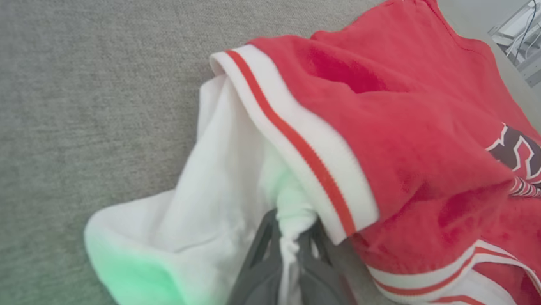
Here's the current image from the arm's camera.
What's the range from the camera to pixel 493,304?
Answer: Around 17.4 centimetres.
How far is pixel 87,28 from where the picture was taken?
Answer: Around 13.5 centimetres.
Compare the depth of pixel 481,276 and pixel 89,282. Which is farther?
Answer: Pixel 481,276.
Is pixel 492,273 set back farther from the camera than pixel 76,3? Answer yes or no.
Answer: Yes.
